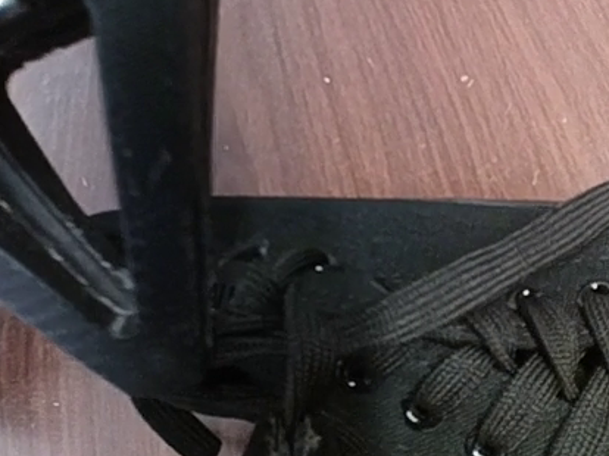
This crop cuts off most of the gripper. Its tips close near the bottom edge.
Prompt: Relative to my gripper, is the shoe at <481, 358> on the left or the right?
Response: right

